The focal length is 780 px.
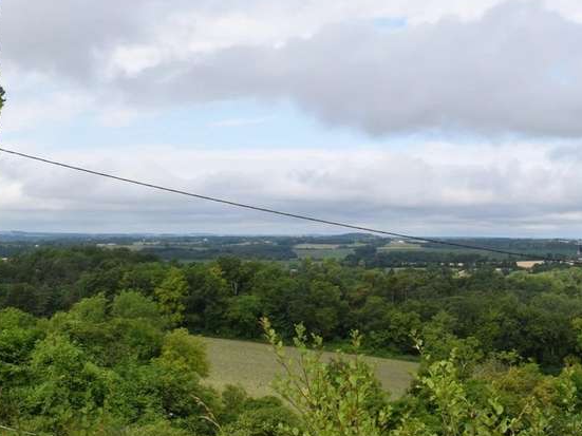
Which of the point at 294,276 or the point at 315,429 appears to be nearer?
the point at 315,429

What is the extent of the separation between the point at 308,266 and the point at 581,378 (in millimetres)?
30455

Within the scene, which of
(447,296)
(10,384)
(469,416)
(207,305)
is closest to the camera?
(469,416)

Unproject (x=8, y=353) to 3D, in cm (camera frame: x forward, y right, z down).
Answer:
(2477, -840, 413)

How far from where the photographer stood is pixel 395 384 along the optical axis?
23073 millimetres

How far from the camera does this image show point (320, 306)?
2646cm

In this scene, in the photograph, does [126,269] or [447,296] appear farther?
[126,269]

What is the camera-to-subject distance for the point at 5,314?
27663mm

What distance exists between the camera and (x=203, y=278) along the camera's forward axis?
4353cm

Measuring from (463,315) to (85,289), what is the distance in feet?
74.8

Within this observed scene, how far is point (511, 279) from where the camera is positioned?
131 ft

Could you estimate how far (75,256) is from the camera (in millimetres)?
49302

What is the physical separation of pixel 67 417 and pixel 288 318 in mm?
23781

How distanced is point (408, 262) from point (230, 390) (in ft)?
36.9

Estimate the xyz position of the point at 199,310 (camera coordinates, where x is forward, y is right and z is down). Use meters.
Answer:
(43.43, -4.89, 5.13)

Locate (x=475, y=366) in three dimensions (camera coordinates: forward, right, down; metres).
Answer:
(4.98, 1.22, 0.99)

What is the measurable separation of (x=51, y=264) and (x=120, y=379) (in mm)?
22817

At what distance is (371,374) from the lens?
11.2 ft

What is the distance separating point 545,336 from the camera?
104ft

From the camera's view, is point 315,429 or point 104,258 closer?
point 315,429

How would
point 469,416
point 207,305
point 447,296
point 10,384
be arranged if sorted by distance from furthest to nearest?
point 207,305 > point 447,296 > point 10,384 > point 469,416

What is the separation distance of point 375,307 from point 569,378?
80.4ft

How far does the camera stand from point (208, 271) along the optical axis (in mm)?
43116
